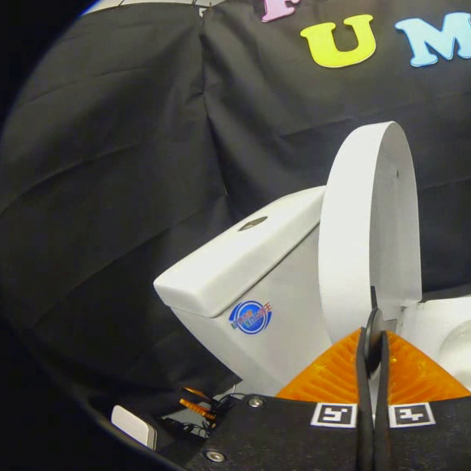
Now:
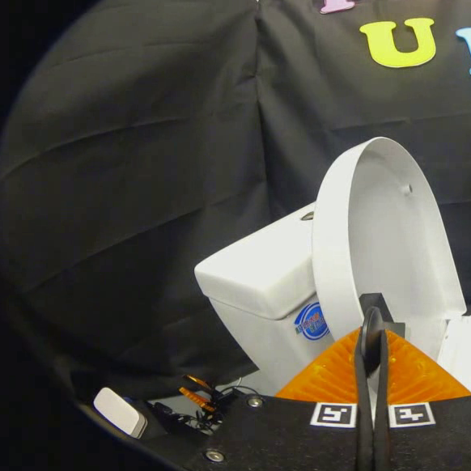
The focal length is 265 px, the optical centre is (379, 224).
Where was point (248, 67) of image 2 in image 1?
[196, 84]
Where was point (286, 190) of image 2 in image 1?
[247, 201]
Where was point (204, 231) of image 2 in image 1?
[172, 250]
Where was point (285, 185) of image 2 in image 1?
[245, 197]
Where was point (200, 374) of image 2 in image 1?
[196, 385]
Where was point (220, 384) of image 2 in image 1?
[217, 394]
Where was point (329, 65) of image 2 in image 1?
[272, 73]
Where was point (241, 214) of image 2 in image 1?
[207, 228]
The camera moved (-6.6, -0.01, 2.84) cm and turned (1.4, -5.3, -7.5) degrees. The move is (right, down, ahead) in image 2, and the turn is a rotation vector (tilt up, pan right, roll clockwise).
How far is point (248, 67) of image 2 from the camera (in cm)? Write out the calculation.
Same point in image 1: (196, 84)
Lens distortion: too large to triangulate
Depth by eye ≈ 86.3 cm
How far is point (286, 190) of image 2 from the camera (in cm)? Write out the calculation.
Same point in image 1: (247, 201)
Lens distortion: too large to triangulate
Depth by eye ≈ 105.6 cm
